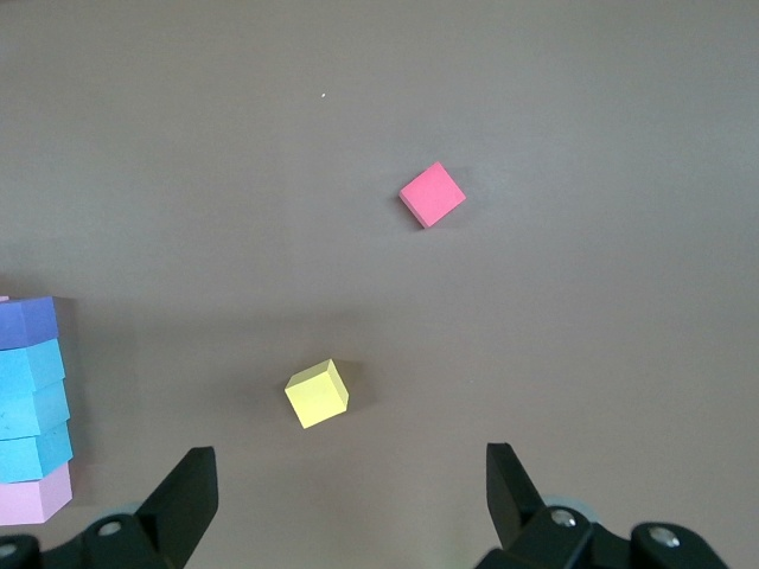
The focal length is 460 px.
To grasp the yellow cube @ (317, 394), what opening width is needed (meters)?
0.071 meters.

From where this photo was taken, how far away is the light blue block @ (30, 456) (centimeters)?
60.6 centimeters.

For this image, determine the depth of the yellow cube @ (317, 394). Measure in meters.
0.598 meters.

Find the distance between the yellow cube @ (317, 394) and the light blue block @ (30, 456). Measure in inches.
15.5 inches.

